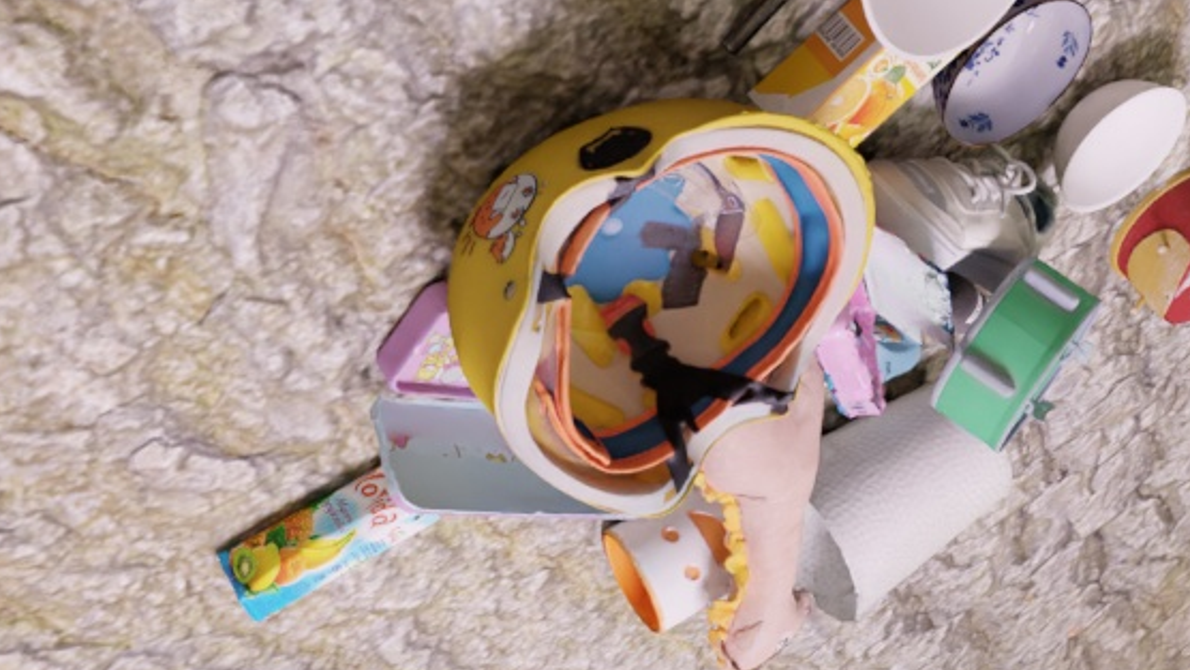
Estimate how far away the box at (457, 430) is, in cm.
117.7
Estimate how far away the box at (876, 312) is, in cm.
125.0
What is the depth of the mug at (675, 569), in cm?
140.6
